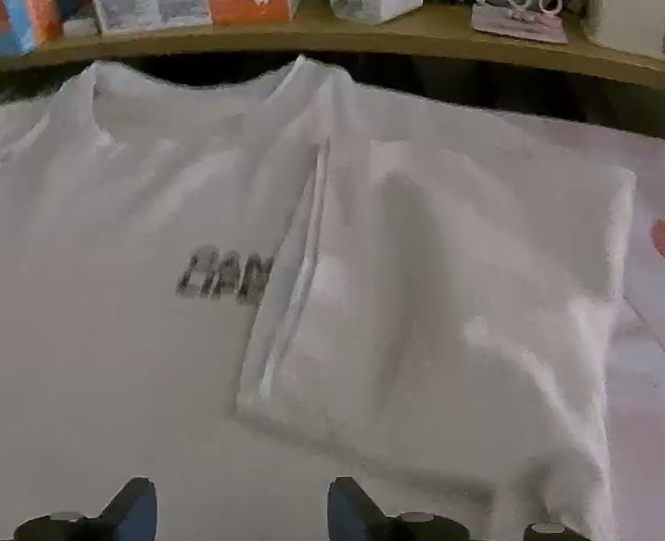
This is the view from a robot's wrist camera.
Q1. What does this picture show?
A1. A white T-shirt with dark lettering on its front lies spread out with one side folded over, below a shelf holding several small items, with parts of a gripper at the bottom edge.

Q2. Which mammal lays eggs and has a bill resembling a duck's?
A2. The platypus

Q3. Find the distance between the surface at (189, 239) and the point @ (339, 31).
A3. 0.191 metres.

Q4. Checking: how far is the surface at (283, 301) from my camera right now?
A4. 0.243 metres.

Q5. Estimate depth: the point @ (339, 31).
A5. 0.378 metres.

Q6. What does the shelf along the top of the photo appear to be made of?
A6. It looks like it is made of wood or a wood-like board.

Q7. I need to know if the surface at (270, 58) is closer than 0.78 metres to the camera.
A7. Yes.

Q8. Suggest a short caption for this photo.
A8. A white T-shirt midway through being folded, seen from a robot's gripper.

